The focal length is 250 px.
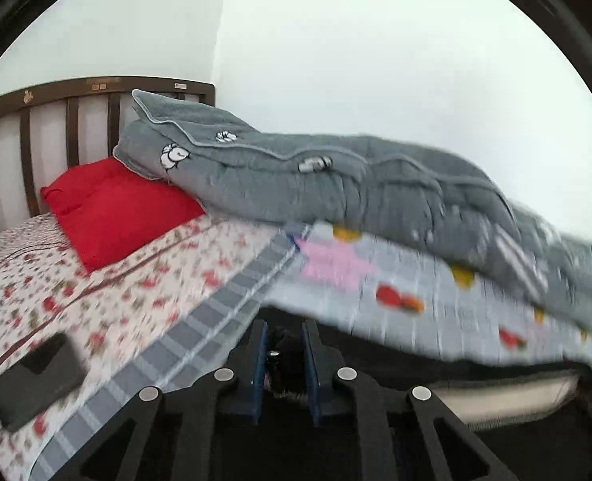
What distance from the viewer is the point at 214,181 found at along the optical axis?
0.450 meters

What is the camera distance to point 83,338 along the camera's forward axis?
0.566ft

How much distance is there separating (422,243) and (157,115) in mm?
622

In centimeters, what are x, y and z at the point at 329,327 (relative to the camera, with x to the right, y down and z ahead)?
(3.9, 9.7, 26.5)

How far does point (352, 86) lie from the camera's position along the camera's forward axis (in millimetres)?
629

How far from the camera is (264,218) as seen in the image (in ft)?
1.549

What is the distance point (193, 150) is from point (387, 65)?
597 millimetres

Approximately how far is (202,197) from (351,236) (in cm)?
30.3

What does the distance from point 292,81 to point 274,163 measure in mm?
432

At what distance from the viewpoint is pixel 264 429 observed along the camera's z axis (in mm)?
146

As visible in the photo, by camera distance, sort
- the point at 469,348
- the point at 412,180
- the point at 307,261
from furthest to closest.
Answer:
the point at 412,180, the point at 307,261, the point at 469,348

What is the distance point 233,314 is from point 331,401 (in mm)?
216

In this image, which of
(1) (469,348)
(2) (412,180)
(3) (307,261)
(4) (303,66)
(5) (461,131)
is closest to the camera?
(1) (469,348)

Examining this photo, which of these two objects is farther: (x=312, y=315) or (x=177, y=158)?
(x=177, y=158)

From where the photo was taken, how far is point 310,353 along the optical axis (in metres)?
0.087

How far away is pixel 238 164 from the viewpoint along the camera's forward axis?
47.3 cm

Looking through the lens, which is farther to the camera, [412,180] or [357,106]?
[357,106]

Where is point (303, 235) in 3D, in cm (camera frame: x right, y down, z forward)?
(1.4, -0.8, 43.0)

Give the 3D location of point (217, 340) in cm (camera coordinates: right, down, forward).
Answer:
(-7.9, 9.9, 22.4)

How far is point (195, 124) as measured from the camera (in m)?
0.484

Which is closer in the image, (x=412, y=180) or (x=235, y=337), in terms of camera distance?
(x=235, y=337)

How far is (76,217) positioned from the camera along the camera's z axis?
12.59 inches

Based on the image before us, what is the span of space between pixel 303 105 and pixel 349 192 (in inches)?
16.48
